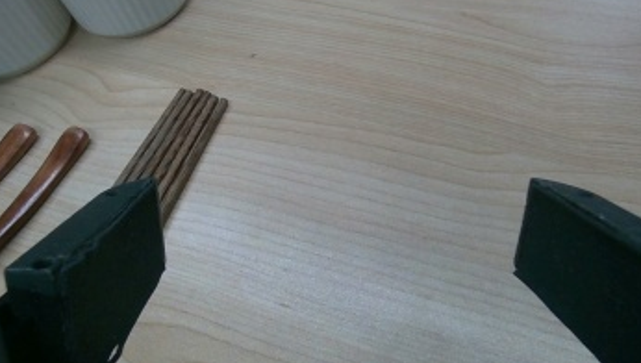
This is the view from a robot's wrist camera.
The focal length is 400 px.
The distance from the camera to point (436, 176) comes out to 0.186 m.
The chopsticks at (178, 136) sit 0.208 m from the camera.
The vector from point (515, 21) to the chopsticks at (178, 136) has a length of 0.201 m.
